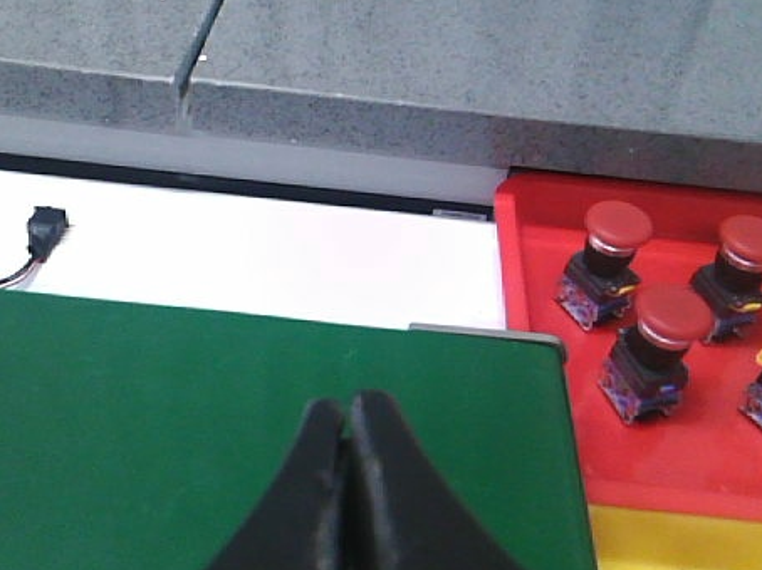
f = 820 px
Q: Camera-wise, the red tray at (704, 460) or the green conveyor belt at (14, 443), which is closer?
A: The green conveyor belt
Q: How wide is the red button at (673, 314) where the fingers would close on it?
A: 3.7 centimetres
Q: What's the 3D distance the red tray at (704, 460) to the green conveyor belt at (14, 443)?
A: 34.6 centimetres
